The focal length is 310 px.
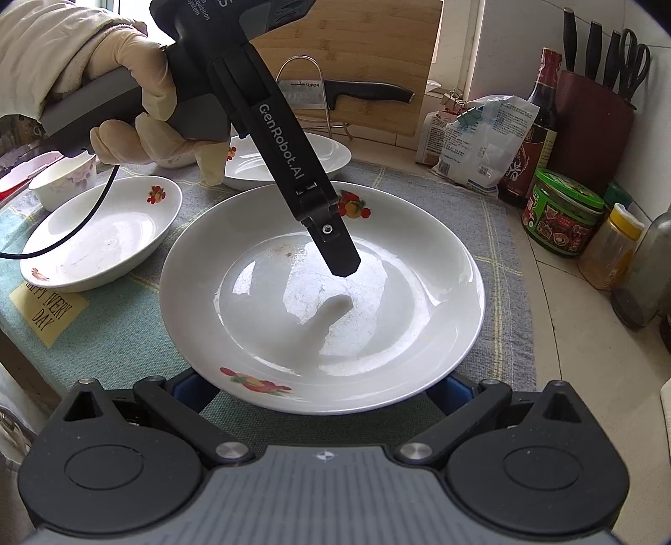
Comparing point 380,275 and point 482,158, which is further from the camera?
point 482,158

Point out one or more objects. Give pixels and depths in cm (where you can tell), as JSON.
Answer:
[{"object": "knife block", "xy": [595, 113]}, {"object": "rack", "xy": [326, 103], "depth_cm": 40.0}, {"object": "small bowl", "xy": [63, 184]}]

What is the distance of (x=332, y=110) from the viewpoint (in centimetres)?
41.0

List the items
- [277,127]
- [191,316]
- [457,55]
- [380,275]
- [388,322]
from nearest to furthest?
[277,127] → [191,316] → [388,322] → [380,275] → [457,55]

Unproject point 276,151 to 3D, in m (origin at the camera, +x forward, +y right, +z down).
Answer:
(0.119, -0.020, -0.055)

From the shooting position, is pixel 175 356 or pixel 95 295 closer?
pixel 175 356

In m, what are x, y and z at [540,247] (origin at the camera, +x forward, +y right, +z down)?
(0.309, 0.260, -0.045)

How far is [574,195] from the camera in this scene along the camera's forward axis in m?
0.251

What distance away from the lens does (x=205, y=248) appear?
0.169 m

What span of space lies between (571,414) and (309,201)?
13.0cm

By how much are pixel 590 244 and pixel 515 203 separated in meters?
0.134

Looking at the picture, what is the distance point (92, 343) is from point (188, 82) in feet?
0.583

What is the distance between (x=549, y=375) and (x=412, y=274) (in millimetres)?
136

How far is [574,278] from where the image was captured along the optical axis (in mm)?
272

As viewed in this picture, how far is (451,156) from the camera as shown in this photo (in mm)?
385

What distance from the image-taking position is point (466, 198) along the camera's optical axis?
0.368m

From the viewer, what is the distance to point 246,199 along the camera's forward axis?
0.190m

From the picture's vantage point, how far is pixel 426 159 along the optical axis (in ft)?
1.430
